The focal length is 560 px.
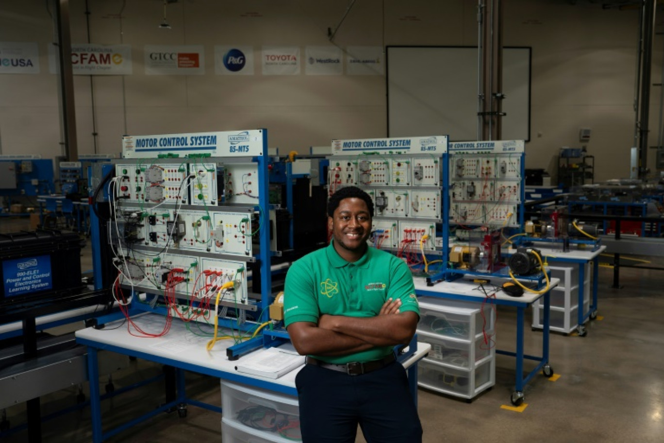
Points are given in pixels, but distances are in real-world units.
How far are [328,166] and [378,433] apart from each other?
407cm

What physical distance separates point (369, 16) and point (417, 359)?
14.2 m

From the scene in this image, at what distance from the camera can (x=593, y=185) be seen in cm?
1162

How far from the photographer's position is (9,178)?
46.5 ft

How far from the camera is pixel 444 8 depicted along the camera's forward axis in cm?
1594

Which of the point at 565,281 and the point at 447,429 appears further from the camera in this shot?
the point at 565,281

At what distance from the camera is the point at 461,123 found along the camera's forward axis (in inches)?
637

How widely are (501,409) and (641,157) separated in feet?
42.9

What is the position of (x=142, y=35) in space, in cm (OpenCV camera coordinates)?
(-498, -489, 1475)

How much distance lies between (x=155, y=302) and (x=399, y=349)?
75.6 inches

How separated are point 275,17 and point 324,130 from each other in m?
3.31

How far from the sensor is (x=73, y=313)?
389 cm

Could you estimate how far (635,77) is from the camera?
15.9m

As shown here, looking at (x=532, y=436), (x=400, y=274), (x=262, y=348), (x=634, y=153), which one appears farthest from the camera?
(x=634, y=153)

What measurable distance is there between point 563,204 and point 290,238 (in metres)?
6.22

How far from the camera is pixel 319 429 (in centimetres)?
230

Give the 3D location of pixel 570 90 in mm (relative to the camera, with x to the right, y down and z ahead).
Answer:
(7036, -3873, 16562)

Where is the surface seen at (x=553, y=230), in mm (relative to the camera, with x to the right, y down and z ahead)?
(2596, 100, 6594)

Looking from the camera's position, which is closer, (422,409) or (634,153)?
(422,409)

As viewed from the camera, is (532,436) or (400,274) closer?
(400,274)

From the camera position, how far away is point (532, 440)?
388 cm

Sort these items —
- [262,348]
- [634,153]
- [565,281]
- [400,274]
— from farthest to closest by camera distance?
1. [634,153]
2. [565,281]
3. [262,348]
4. [400,274]

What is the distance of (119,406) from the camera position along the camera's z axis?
4.55m
